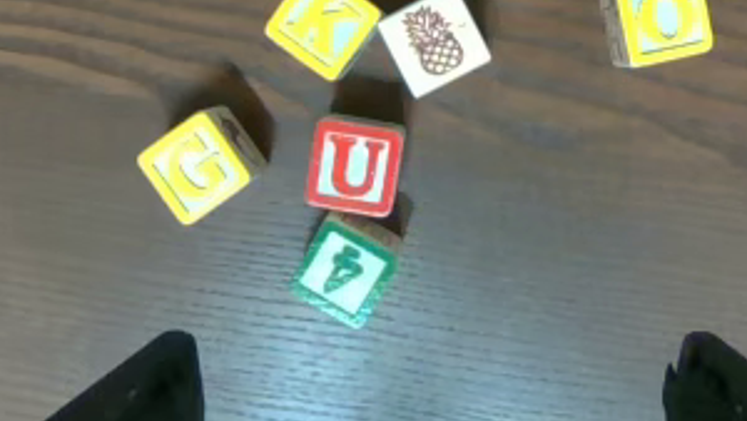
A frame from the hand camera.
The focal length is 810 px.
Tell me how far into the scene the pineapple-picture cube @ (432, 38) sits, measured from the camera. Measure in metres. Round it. The camera is 0.28 metres from the pineapple-picture cube @ (432, 38).
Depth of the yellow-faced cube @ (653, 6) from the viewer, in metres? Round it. Roughly 0.28 metres from the viewpoint.
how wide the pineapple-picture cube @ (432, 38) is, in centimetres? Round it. About 3 centimetres, judging by the image.
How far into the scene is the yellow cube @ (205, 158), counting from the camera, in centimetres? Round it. The depth is 28 centimetres.
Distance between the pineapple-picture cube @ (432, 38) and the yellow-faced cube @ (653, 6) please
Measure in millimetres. 77 millimetres or so.
